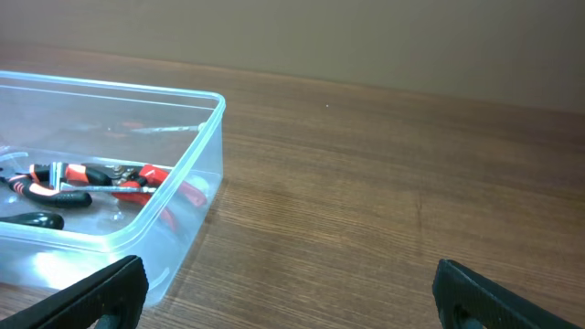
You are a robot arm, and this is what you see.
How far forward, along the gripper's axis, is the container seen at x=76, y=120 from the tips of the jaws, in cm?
Approx. 25.4 cm.
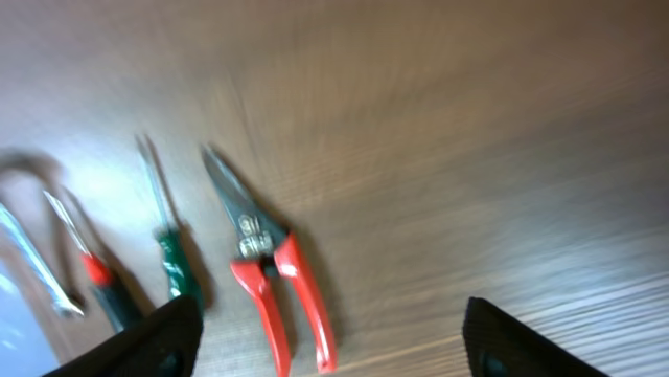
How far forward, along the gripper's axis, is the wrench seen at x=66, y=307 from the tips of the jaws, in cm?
Approx. 12.1 cm.
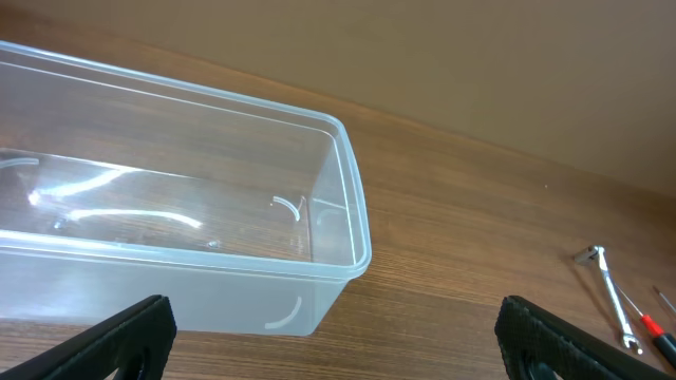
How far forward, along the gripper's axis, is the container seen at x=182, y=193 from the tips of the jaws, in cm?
Approx. 22.6 cm.
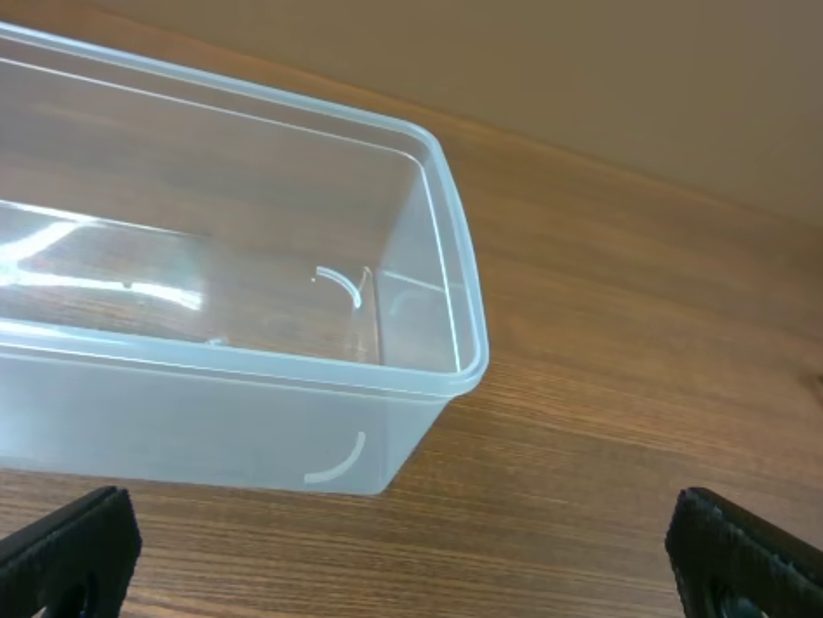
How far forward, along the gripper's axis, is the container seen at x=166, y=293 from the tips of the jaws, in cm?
Approx. 20.9 cm.
